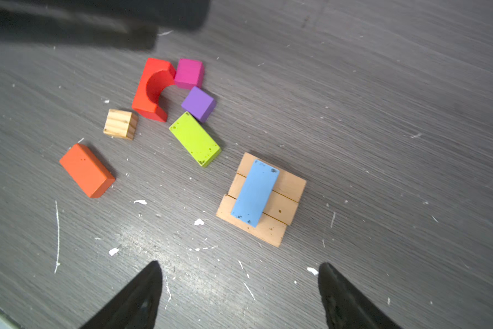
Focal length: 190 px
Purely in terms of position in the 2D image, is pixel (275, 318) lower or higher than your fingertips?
lower
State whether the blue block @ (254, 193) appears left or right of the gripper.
right
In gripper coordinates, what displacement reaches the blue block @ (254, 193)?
right 1.6 centimetres / down 2.2 centimetres / forward 9.5 centimetres
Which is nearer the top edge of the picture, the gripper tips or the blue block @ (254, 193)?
the blue block @ (254, 193)
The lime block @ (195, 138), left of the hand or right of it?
left
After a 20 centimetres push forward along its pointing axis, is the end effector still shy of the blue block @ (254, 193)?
no
